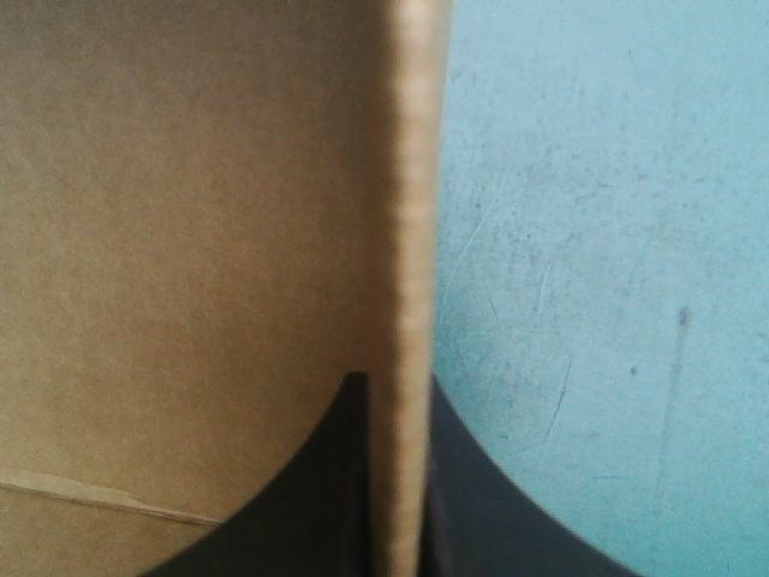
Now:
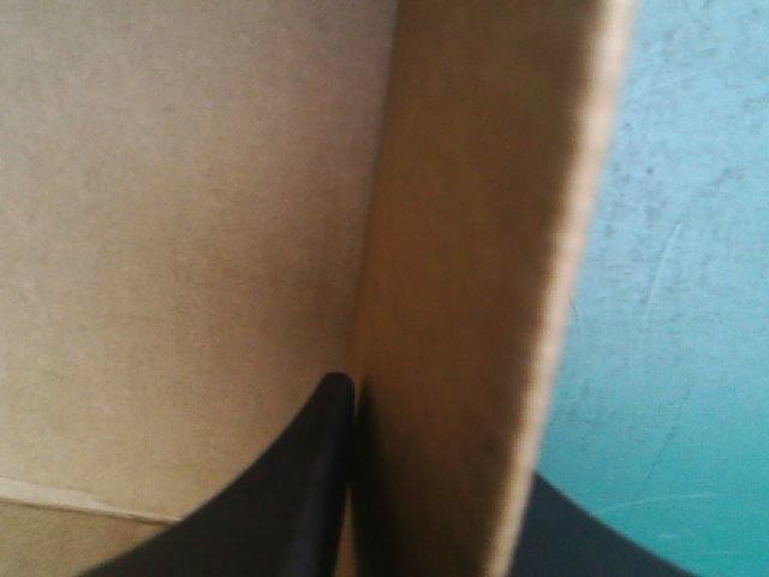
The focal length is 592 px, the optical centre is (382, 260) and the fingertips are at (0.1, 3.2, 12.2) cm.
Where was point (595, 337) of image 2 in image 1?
[510, 331]
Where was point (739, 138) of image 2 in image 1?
[576, 217]
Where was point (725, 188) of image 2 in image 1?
[572, 243]
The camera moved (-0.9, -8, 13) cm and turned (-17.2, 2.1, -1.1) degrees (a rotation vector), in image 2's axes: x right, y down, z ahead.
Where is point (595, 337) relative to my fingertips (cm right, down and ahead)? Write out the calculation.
In image 1: (510, 331)
Lens distortion: small
Corrected for the turn = (510, 331) rotated by (17.2, -2.1, 1.1) degrees = (489, 154)
Parallax in y = 154 - 337 = -183 px
Pixels from centre = 154 - 260 = -106 px
Depth = (focal length * move down - pixels from centre * move ahead) / parallax = (592 * (-8) - (-106) * 13) / (-183) = (-4736 - (-1378)) / (-183) = -3358 / (-183) = 18.3 cm
Right of the camera = (x - centre x) * depth / focal length = (595 - 382) * 18.3 / 592 = 6.6 cm
Down from the camera = (y - centre y) * depth / focal length = (337 - 260) * 18.3 / 592 = 2.4 cm
From the fingertips = (right, down, depth) - fingertips = (6.6, 2.4, 18.3) - (0.1, 3.2, 12.2) = (6.5, -0.8, 6.1) cm
Between the fingers? no
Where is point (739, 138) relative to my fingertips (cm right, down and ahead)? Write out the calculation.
In image 1: (576, 217)
Lens distortion: small
Corrected for the turn = (576, 217) rotated by (17.2, -2.1, 1.1) degrees = (567, 34)
Parallax in x = 567 - 739 = -172 px
Pixels from centre = 567 - 382 = 185 px
Depth = (focal length * move right - pixels from centre * move ahead) / parallax = (592 * (-0.9) - 185 * 13) / (-172) = (-532.8 - 2405) / (-172) = -2937.8 / (-172) = 17.1 cm
Right of the camera ≈ 10.2 cm
Down from the camera ≈ -3.5 cm
From the fingertips = (right, down, depth) - fingertips = (10.2, -3.5, 17.1) - (0.1, 3.2, 12.2) = (10.1, -6.7, 4.9) cm
Between the fingers? no
